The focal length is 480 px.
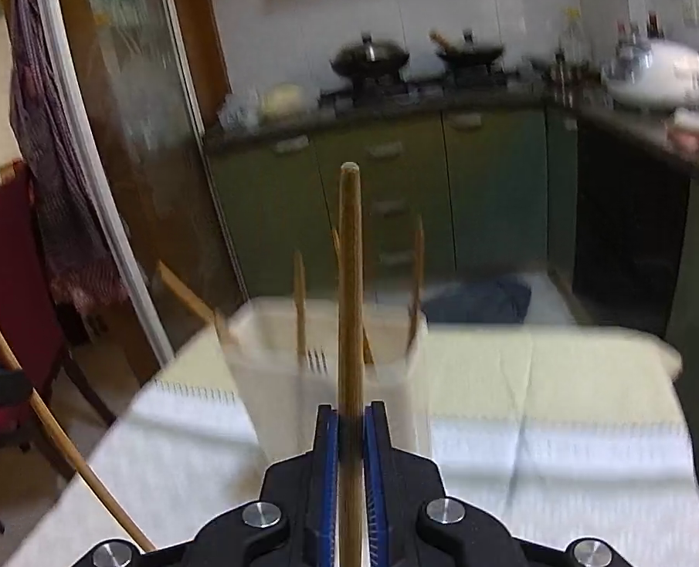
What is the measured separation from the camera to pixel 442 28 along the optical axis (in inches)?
75.59

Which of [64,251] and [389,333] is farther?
[64,251]

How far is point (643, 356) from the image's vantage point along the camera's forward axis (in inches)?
17.78

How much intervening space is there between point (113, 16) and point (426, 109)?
3.592 ft

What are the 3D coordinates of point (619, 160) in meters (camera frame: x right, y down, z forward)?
(0.727, -0.340, 1.111)

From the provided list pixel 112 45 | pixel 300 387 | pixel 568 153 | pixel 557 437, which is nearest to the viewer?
pixel 300 387

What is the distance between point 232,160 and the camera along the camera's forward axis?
67.33 inches

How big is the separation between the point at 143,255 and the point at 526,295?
1.443m

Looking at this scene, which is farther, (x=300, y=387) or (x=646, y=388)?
(x=646, y=388)

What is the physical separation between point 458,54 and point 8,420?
1.954 metres

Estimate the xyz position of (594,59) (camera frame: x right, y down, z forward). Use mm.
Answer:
(1144, -1063, 1841)

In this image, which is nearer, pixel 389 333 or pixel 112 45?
pixel 389 333

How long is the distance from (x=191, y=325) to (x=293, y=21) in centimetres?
143.4

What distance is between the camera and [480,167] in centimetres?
171.0

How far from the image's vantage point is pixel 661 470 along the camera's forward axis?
1.064 feet

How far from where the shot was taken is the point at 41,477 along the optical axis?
1382 millimetres

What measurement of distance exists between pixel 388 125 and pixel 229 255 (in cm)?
82.7

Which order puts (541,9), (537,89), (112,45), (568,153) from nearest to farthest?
(112,45), (568,153), (537,89), (541,9)

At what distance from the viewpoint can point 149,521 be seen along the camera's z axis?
0.376 metres

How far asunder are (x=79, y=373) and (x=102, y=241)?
1.778 ft

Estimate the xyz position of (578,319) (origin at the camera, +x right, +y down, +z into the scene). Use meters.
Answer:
(0.854, 0.127, 1.624)

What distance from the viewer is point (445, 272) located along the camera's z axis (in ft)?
6.423

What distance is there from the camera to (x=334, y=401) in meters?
0.304
